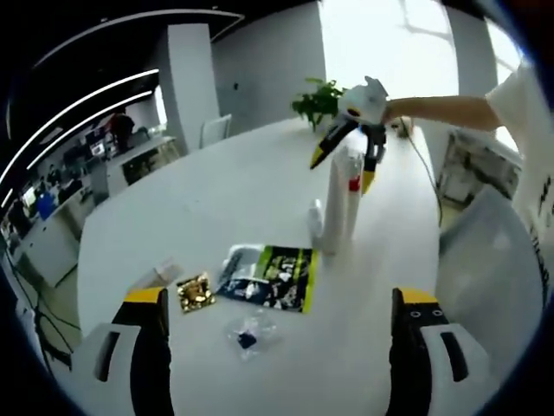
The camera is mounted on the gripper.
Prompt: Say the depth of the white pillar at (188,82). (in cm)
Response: 204.0 cm

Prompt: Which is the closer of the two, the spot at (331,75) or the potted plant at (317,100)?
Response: the potted plant at (317,100)

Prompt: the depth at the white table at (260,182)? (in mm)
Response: 550 mm

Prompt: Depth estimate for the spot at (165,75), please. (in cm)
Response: 183.6 cm

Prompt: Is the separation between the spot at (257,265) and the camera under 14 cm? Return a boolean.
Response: false

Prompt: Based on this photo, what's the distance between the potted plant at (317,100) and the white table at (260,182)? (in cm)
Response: 65.6 cm

